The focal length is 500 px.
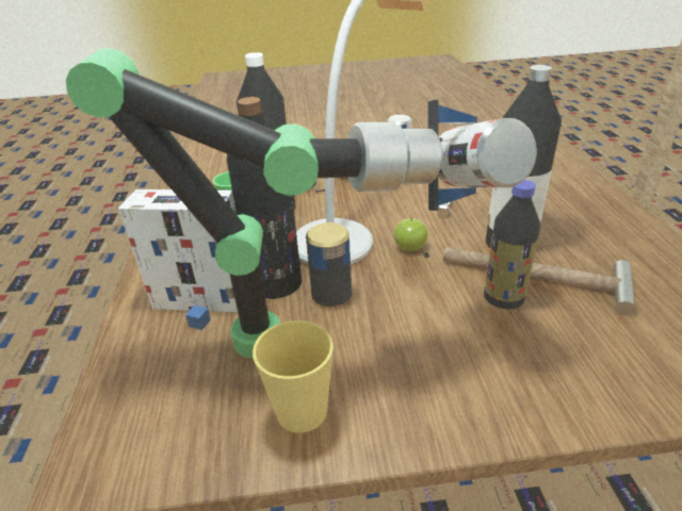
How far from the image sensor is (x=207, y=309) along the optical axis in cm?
76.9

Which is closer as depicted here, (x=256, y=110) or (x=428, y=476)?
(x=428, y=476)

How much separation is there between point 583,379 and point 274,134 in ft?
1.637

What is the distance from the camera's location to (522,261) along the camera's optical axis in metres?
0.722

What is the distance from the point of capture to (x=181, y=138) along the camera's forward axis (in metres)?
1.425

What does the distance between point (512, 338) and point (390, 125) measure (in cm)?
37.3

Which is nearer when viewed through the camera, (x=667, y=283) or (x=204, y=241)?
(x=204, y=241)

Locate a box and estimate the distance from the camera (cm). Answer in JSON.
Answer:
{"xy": [176, 252], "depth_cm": 74.0}

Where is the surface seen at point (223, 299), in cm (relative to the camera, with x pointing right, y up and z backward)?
(-18.3, -6.9, -78.3)

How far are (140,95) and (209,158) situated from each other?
0.822 m

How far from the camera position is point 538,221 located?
2.310ft

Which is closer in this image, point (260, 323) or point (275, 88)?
point (260, 323)

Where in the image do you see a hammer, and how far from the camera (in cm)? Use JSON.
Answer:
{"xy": [567, 277], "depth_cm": 80.0}

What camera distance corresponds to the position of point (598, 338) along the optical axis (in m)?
0.715

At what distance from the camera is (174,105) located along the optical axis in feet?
1.643

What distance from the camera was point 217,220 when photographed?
597mm

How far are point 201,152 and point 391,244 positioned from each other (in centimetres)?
66.2

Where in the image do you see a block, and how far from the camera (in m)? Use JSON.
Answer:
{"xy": [198, 317], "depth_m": 0.753}

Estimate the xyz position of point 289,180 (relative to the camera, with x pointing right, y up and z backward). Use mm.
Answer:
(-52, 76, -505)

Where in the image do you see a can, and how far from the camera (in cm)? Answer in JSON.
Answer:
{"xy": [488, 154], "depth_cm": 53.0}

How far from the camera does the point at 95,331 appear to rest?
2.064m
